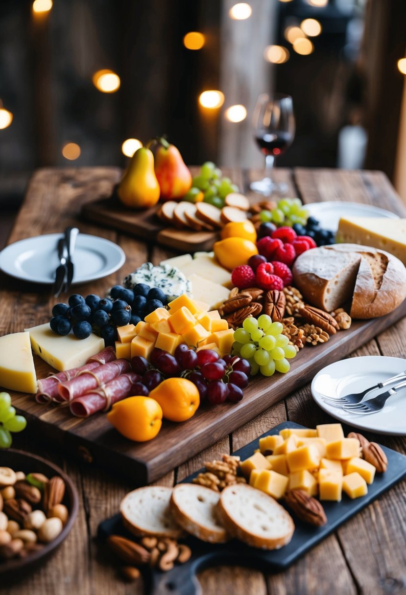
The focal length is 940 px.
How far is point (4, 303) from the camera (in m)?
1.474
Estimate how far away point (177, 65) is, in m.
2.462
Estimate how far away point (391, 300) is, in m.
1.422
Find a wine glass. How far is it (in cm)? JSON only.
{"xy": [272, 135], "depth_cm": 185.0}
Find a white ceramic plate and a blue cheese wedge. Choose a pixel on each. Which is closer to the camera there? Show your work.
White ceramic plate: pixel (345, 209), depth ≈ 181.7 cm
Blue cheese wedge: pixel (160, 279), depth ≈ 142.2 cm
Compare the depths: 142.2 < 181.7
Closer: blue cheese wedge
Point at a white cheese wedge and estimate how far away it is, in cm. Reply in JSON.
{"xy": [63, 347], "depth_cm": 127.6}
